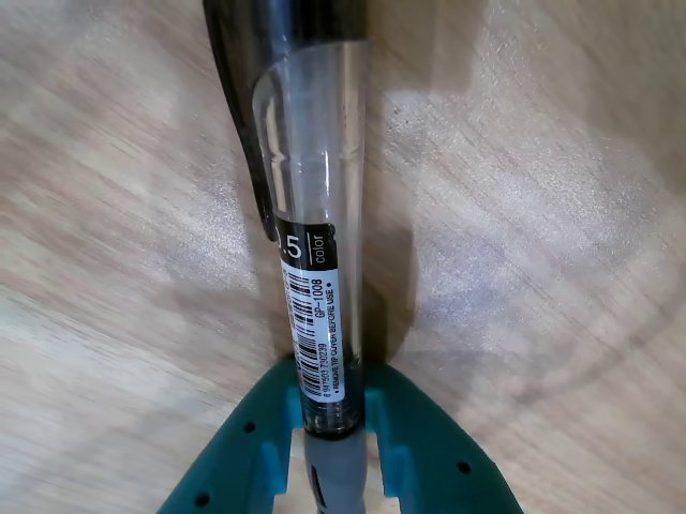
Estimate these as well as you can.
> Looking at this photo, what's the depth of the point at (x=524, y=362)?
~4.9 inches
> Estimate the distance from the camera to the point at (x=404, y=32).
~3.5 inches
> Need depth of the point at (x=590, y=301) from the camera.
~4.4 inches
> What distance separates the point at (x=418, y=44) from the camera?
~3.5 inches
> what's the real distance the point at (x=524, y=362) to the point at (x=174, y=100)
~5.2 inches
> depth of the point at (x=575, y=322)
~4.5 inches
